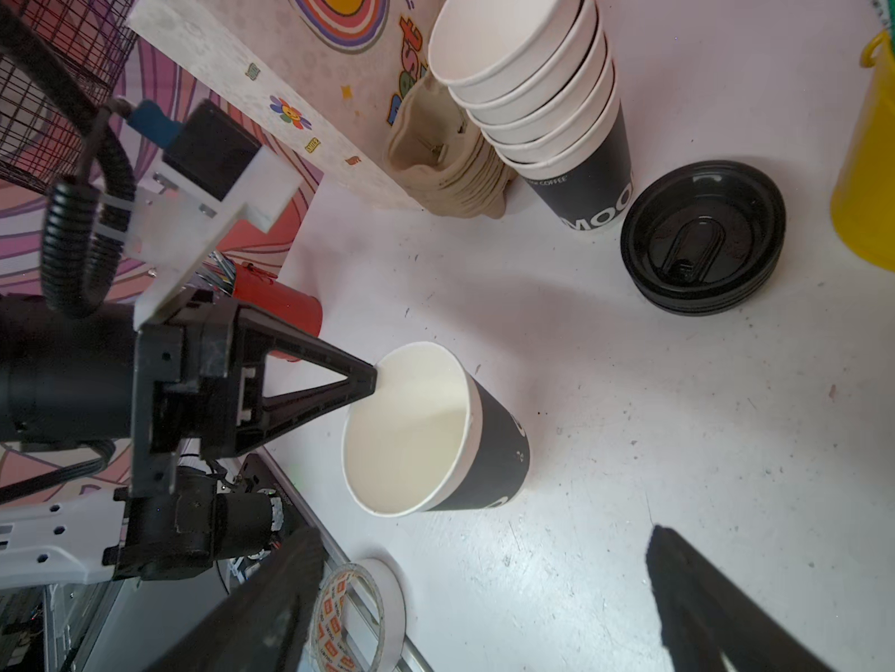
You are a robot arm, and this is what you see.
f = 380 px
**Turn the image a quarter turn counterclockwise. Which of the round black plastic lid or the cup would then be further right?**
the cup

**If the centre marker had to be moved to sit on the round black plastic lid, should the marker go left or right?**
right

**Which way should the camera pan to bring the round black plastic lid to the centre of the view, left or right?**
right

